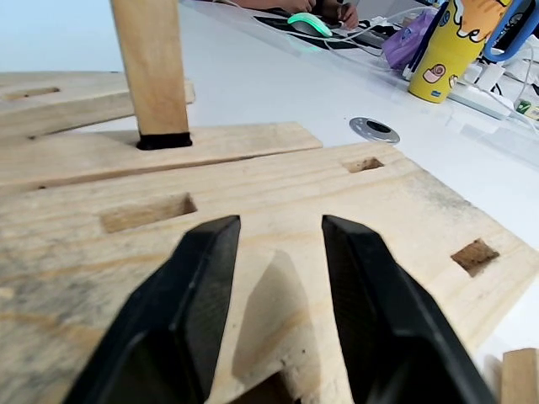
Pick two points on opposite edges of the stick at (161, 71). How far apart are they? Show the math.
True size ≈ 2.7 cm
Opposite edges: (125, 75), (183, 70)
Size in the image = sqrt((183 - 125)^2 + (75 - 70)^2) = 58 px
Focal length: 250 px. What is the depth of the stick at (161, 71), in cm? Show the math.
Distance = focal length * true size / size in the image = 250 * 2.7 / 58 = 11.6 cm
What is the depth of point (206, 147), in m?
0.155
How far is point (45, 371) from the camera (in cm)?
6.4
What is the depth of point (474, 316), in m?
0.109
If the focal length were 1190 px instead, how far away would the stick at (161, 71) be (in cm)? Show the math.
Distance = focal length * true size / size in the image = 1190 * 2.7 / 58 = 55.4 cm
